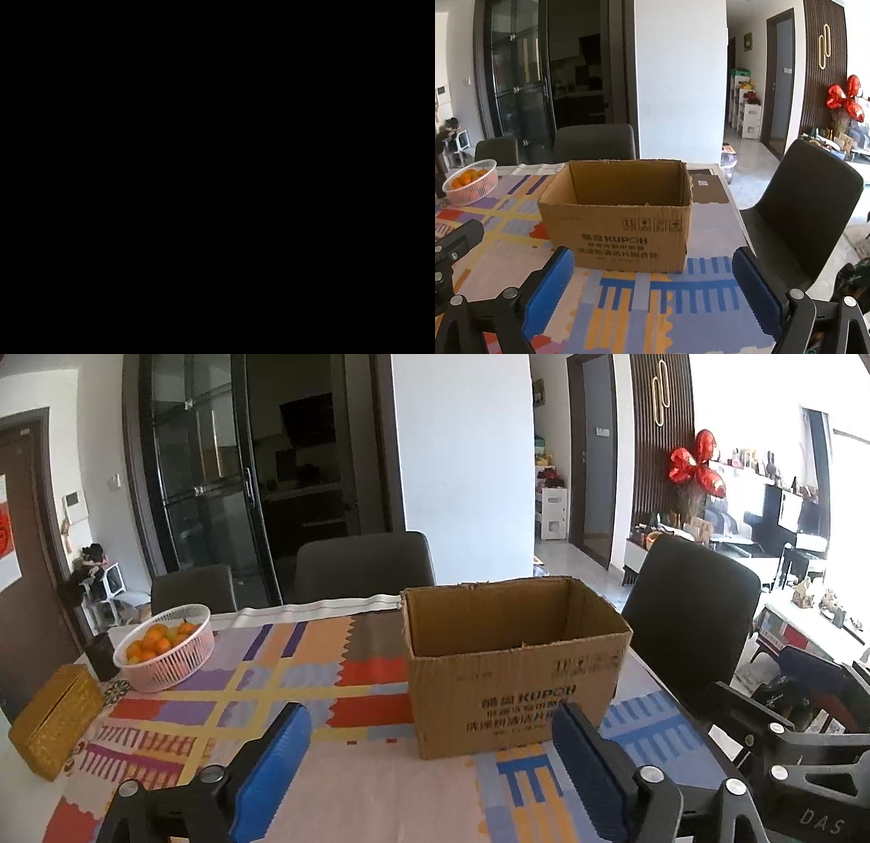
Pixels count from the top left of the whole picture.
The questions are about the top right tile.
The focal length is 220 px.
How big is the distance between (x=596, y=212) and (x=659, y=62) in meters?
1.264

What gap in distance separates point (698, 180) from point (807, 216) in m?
0.397

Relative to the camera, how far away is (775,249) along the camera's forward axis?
0.650 m

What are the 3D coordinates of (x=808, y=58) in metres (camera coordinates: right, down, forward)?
(1.688, -1.316, 1.621)

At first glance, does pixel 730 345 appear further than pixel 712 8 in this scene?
No

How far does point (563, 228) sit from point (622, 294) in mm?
143

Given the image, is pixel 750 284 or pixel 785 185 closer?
pixel 750 284

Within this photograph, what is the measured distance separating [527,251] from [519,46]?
182.0cm

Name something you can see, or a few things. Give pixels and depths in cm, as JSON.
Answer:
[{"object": "cardboard box", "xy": [621, 221], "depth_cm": 29.4}]

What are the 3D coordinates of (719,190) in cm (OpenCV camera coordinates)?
(19.2, 3.7, 59.8)

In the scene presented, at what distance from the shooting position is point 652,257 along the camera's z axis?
1.085ft

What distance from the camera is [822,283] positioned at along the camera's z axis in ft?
3.051

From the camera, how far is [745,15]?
9.294ft

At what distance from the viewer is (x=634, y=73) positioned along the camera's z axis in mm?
1307

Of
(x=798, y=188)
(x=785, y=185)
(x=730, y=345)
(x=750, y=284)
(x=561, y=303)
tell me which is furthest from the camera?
(x=785, y=185)

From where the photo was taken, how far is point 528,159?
73.18 inches

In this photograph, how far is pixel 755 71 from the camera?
3.208 metres

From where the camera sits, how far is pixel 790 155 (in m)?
0.688
